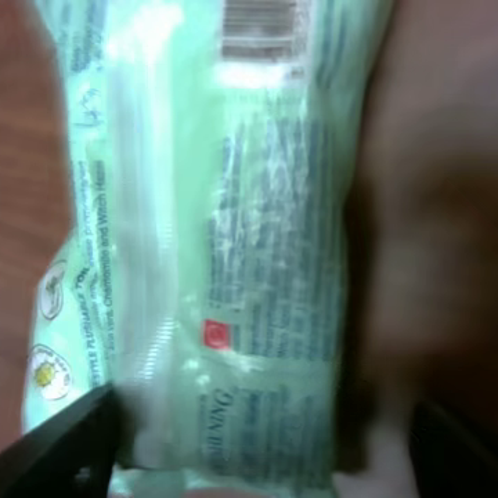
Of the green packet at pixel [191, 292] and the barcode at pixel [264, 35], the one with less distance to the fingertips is the green packet.
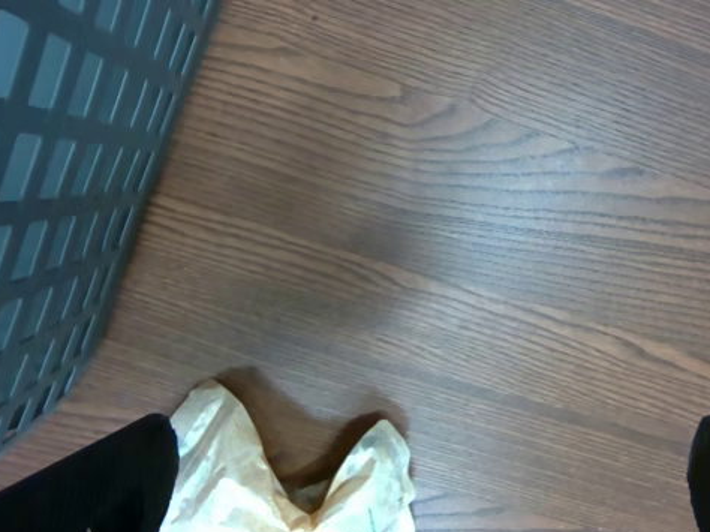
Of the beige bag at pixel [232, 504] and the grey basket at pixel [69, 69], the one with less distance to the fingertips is the grey basket.
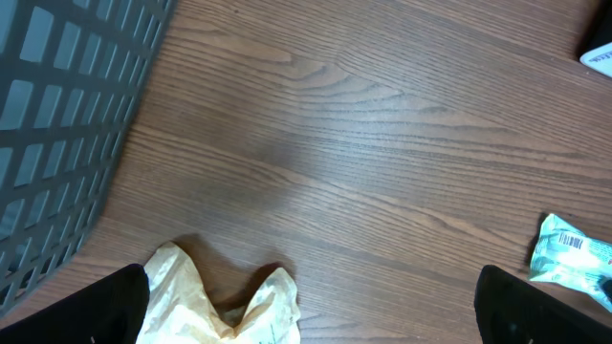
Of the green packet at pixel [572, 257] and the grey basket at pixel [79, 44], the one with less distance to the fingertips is the grey basket.
